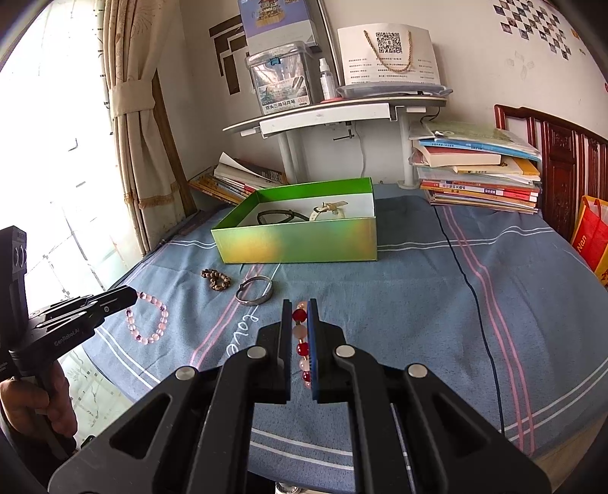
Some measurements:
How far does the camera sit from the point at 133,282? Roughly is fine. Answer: 44 centimeters.
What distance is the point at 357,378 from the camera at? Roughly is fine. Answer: 6 centimeters.
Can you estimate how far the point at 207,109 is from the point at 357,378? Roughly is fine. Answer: 89 centimeters.
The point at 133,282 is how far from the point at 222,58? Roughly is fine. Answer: 74 centimeters.
